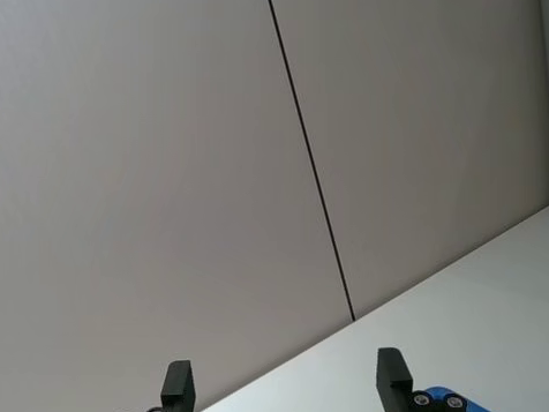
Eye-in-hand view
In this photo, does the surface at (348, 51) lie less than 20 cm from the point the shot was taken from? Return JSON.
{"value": false}
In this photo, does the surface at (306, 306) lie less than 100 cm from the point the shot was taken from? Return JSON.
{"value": true}
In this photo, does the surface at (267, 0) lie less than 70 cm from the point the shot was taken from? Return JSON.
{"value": true}
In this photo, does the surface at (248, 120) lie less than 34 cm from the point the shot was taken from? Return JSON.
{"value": false}
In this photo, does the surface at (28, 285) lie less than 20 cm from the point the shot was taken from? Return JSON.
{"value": false}
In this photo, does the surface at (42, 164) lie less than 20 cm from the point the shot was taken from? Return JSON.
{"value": false}
